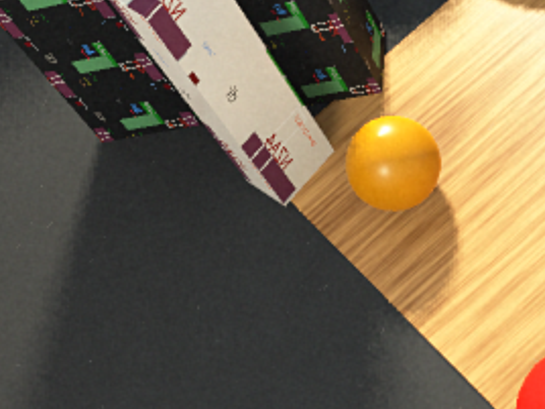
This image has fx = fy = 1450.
Guess how far the box at column 220, row 66 is from the lens. Round it. -> 83 cm.
Report the depth value at the spot at column 295, row 110. Round it. -> 89 cm.
From the camera, how far is the spot at column 92, row 304? Round it. -> 94 cm.
Is the camera more than 230 cm away from the spot at column 66, row 220? -> No.
Quick sanity check: the spot at column 377, row 25 more than 50 cm out from the camera? -> Yes.
What is the distance between the camera and the spot at column 27, row 267? Round it. -> 98 cm.
Measure how far the spot at column 377, row 25 and the box at column 220, row 66 are from each other. Round it. -> 16 cm.
